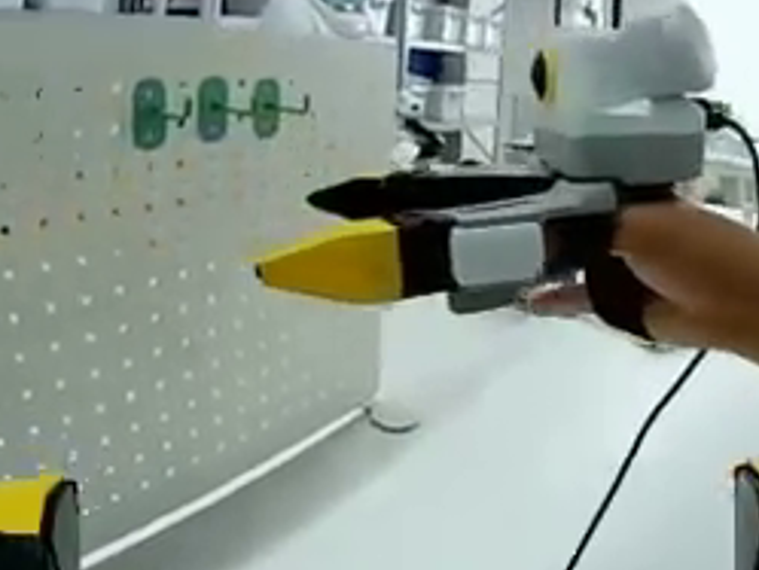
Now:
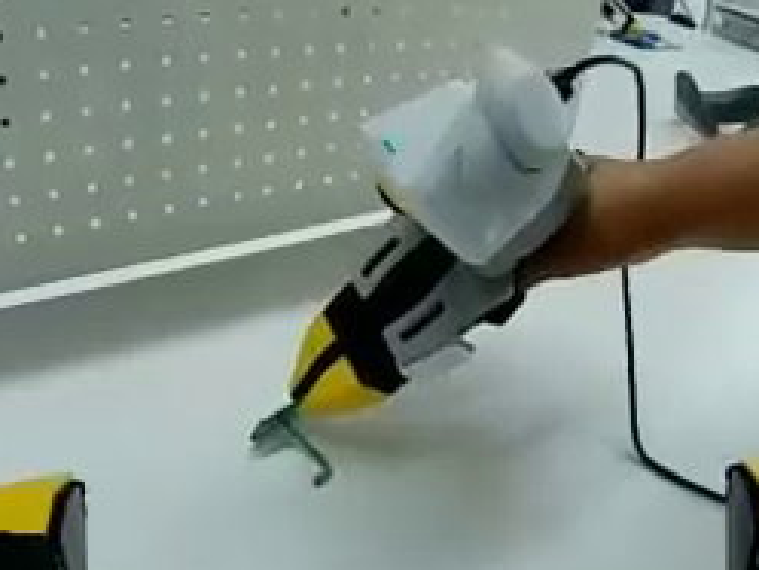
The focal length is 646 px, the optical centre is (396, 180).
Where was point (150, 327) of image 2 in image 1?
out of view
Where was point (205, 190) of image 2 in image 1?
hidden
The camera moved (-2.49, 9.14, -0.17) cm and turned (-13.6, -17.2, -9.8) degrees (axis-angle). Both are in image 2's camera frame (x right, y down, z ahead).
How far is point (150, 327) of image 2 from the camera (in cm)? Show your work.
Same point in image 1: out of view, so can't triangulate
Depth ≈ 37.8 cm
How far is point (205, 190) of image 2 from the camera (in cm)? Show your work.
Same point in image 1: hidden, so can't triangulate
Depth ≈ 42.7 cm
